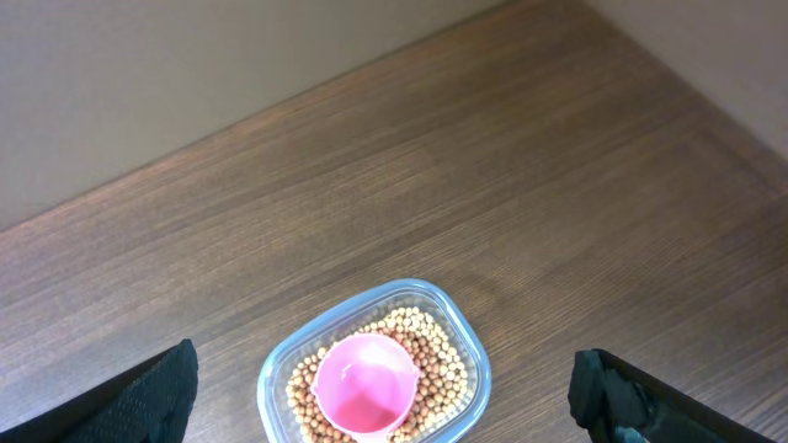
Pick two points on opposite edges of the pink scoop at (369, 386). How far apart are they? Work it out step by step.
Real span ≈ 7.2 cm
Endpoints: (326, 356), (406, 413)
Apparent span = √((406 − 326)² + (413 − 356)²) = 98 px
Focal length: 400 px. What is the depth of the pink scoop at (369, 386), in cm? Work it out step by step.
Distance from the camera = focal length × real span ÷ apparent span = 400 × 7.2 ÷ 98 = 29.4 cm
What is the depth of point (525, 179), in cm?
42.9
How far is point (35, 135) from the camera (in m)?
0.38
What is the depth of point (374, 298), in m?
0.31
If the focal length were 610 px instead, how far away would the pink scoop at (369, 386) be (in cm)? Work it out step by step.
Distance from the camera = focal length × real span ÷ apparent span = 610 × 7.2 ÷ 98 = 44.8 cm
